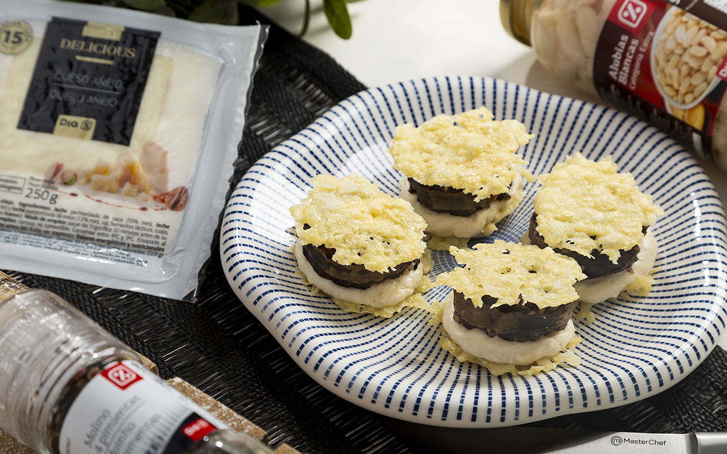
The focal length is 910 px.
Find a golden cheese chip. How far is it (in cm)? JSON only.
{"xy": [514, 275], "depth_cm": 34.6}
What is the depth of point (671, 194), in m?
0.408
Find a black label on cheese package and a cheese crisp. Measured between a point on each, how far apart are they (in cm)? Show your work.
Black label on cheese package: pixel (88, 81), depth ~ 42.6 cm
Cheese crisp: pixel (463, 152), depth ~ 39.5 cm
Gap across the image ~ 17.6 cm
Depth gap = 42.6 - 39.5 = 3.1 cm
Straight-line distance = sqrt(gap across the image**2 + depth gap**2) = sqrt(17.6**2 + 3.1**2) = 17.9 cm
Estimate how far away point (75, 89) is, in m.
0.425
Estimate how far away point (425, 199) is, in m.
0.396
